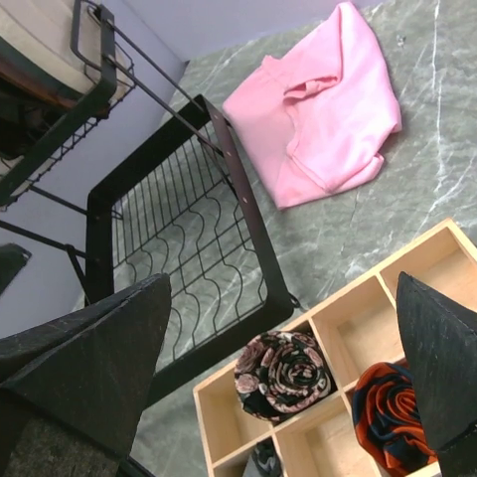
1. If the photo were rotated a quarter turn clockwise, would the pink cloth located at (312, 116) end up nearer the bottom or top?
bottom
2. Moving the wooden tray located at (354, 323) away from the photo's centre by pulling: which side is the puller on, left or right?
right
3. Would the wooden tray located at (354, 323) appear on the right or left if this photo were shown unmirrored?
right
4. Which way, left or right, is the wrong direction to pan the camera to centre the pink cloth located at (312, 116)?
left
